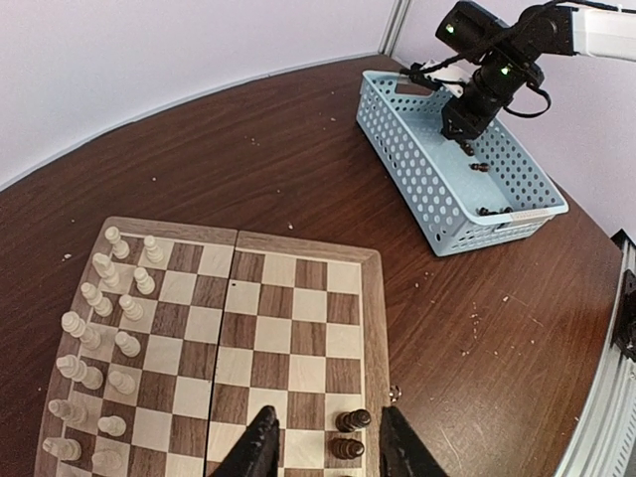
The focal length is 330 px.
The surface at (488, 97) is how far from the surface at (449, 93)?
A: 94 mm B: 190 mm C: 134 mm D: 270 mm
C
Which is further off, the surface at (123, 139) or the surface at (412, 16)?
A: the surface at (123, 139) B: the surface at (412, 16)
B
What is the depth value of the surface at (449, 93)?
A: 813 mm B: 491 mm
B
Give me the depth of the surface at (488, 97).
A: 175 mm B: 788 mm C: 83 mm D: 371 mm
D
